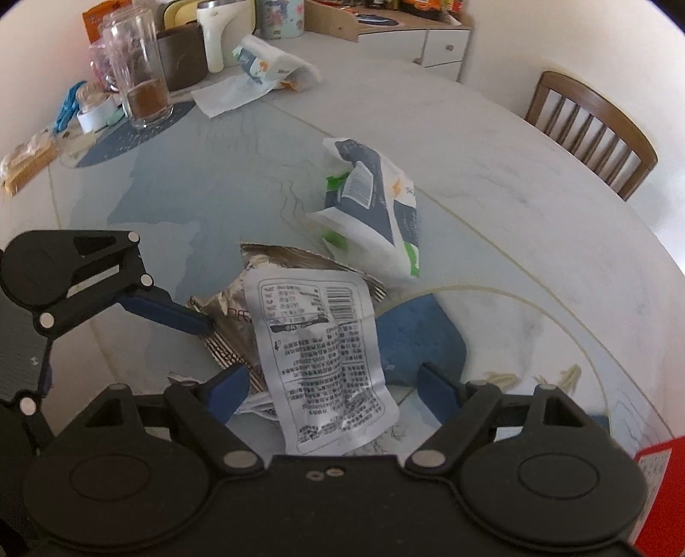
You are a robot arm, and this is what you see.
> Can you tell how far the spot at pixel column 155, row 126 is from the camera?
13.0 in
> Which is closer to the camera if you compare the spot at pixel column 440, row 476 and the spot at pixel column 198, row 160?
the spot at pixel column 440, row 476
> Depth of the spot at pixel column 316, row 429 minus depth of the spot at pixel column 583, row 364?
-1.5 in
